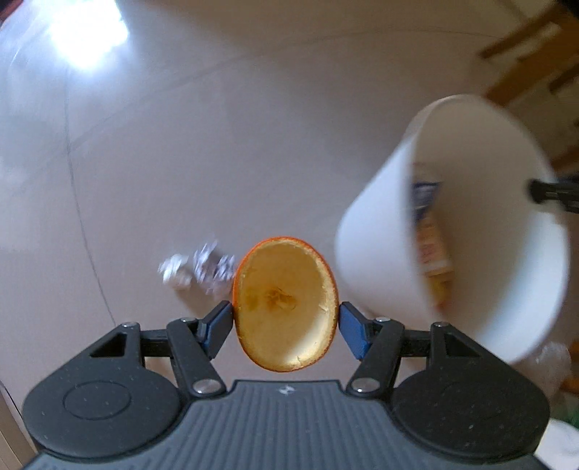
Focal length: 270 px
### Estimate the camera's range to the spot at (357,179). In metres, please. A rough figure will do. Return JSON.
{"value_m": 0.42}

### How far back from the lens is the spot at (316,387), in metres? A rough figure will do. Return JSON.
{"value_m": 0.06}

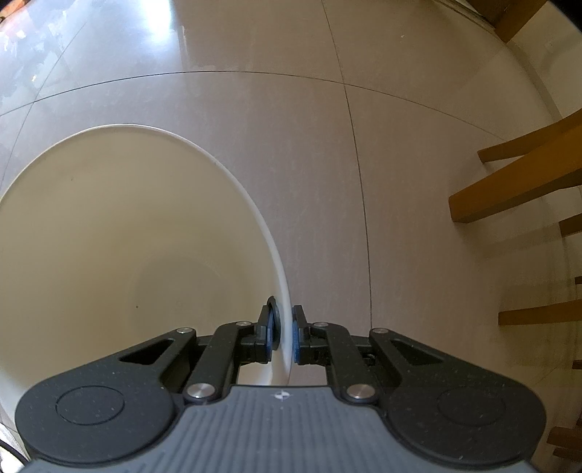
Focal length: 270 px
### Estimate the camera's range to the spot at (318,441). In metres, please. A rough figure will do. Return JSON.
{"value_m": 0.04}

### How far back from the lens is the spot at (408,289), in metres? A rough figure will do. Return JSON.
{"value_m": 0.45}

